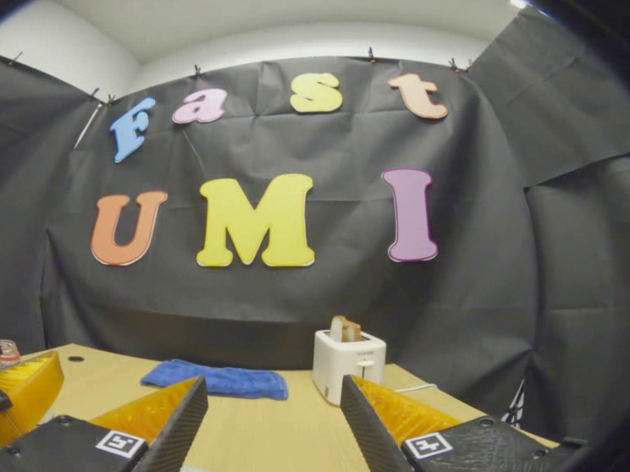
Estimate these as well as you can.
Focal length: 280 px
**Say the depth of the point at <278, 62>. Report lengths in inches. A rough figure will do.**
Close to 39 inches.

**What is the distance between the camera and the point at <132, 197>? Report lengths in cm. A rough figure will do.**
Around 82 centimeters.

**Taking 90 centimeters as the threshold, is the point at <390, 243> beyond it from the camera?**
No

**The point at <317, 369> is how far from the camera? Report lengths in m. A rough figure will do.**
About 0.60 meters from the camera.

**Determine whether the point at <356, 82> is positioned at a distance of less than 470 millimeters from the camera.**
No

